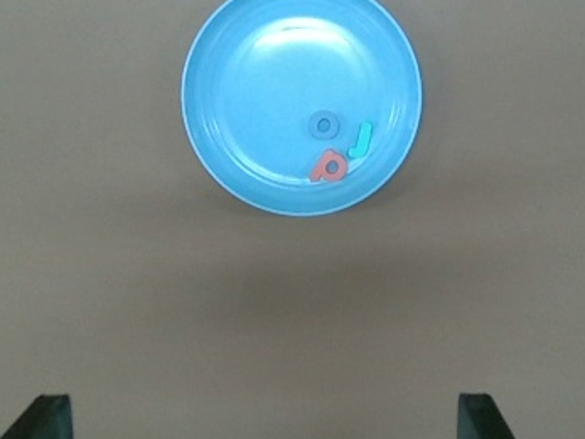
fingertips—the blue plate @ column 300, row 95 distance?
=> 40.9 centimetres.
